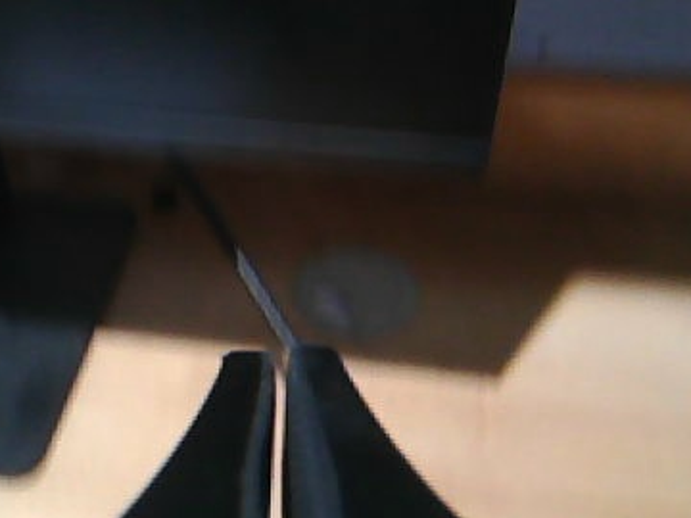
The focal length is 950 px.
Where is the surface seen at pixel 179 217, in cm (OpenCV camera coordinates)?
(-9.7, -2.4, 55.2)

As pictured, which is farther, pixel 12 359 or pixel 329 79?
pixel 12 359

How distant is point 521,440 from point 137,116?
0.760ft

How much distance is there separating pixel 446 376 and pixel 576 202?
158 millimetres

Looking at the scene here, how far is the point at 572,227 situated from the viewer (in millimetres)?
556

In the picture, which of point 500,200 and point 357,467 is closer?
point 357,467

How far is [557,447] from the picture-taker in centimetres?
44.9

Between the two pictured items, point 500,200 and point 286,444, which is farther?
point 500,200

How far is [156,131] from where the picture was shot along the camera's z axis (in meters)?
0.35

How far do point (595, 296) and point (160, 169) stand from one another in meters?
0.27

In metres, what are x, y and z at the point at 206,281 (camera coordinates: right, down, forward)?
(-0.076, 0.012, 0.517)

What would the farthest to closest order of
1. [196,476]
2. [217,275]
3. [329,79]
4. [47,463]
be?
1. [217,275]
2. [47,463]
3. [329,79]
4. [196,476]

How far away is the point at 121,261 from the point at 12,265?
0.06 metres

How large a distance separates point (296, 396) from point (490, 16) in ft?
0.75

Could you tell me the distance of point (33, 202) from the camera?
1.796 feet

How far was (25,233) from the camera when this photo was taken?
1.732 ft

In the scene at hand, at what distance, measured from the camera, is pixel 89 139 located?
1.173 ft

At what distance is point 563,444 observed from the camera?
0.45 meters

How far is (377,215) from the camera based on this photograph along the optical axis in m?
0.56

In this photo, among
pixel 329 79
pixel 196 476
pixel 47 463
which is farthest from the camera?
pixel 47 463

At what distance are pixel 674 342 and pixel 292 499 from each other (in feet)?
1.40

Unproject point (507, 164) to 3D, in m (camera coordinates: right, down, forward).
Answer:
(0.095, -0.056, 0.563)

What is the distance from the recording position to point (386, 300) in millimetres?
512
